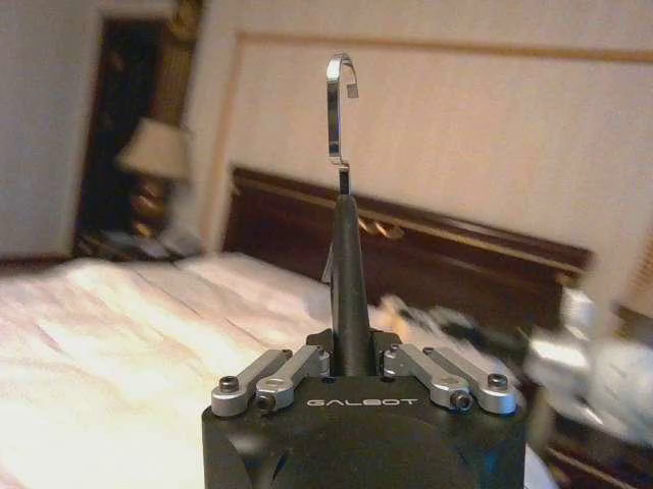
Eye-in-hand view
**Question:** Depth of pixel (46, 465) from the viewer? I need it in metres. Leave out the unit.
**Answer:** 0.702

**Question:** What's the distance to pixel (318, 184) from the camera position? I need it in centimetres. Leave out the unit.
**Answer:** 224.3

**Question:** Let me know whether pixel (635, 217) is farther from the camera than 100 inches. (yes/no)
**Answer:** No.

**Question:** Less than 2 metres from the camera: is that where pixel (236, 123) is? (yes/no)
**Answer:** No.

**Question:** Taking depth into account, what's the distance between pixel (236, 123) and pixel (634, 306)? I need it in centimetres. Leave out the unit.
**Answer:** 223.6

